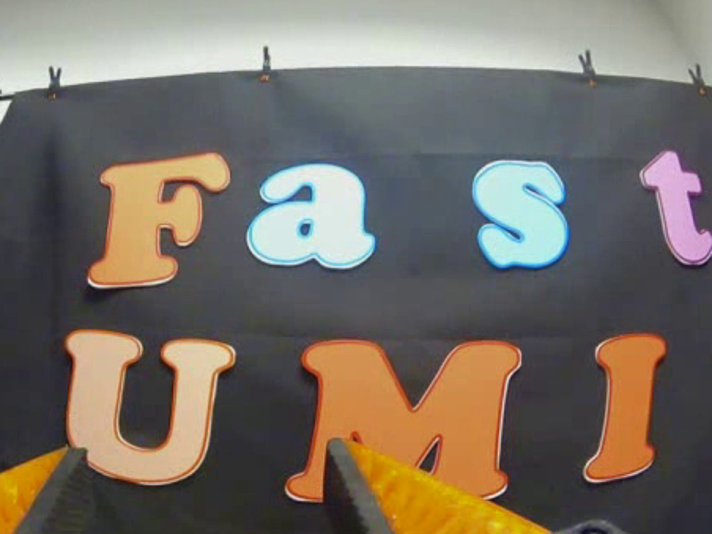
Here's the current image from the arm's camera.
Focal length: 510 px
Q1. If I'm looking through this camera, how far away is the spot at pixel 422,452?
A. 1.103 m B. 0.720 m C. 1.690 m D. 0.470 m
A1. B.

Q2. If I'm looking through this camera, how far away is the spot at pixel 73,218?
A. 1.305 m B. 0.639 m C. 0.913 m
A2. C.

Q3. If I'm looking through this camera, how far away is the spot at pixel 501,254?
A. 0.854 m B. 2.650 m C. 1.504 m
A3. A.

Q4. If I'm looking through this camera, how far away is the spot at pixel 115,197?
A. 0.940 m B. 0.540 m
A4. A.

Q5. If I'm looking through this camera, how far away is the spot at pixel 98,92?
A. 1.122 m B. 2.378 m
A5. A.

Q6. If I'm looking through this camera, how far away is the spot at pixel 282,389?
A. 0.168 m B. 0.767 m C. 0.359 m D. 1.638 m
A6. B.

